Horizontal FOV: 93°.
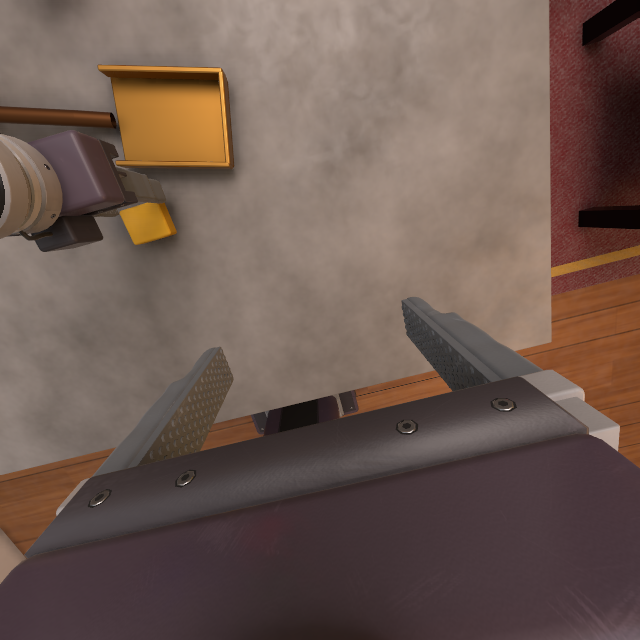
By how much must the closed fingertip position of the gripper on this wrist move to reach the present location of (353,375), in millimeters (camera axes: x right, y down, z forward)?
(56, 74, 290)

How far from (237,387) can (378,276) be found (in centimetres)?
27.4

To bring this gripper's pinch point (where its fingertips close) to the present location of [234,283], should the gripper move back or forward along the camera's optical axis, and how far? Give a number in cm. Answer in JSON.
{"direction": "forward", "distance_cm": 23.8}

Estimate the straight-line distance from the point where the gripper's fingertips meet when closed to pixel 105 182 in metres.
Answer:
0.198

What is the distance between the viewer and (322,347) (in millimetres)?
458

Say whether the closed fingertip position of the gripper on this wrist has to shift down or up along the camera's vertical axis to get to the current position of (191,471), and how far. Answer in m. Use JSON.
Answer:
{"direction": "down", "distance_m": 0.022}

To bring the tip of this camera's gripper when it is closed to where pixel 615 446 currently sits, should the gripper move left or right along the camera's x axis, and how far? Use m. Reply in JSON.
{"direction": "right", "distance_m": 0.068}

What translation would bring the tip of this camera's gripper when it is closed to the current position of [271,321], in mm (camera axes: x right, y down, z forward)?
(-67, -11, 257)

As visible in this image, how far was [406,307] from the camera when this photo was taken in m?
0.169

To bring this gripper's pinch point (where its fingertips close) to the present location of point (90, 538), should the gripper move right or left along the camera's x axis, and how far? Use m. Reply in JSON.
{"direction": "left", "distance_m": 0.041}

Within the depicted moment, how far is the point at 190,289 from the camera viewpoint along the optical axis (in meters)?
0.424

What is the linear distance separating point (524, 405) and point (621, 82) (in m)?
1.561

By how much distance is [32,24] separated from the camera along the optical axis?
326 mm

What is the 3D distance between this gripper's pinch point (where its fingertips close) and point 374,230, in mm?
268

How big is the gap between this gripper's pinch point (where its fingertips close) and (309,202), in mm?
265

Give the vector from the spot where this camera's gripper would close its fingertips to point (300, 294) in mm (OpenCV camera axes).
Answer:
(-24, -49, 246)

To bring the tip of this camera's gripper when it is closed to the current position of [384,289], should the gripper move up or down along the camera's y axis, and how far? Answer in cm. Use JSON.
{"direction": "up", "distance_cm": 5.6}

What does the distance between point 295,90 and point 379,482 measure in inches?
16.61

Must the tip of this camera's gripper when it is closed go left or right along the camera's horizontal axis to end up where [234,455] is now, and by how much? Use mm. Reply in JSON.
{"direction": "left", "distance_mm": 17}

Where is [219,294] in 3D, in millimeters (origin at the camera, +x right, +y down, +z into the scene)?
(-142, -36, 427)
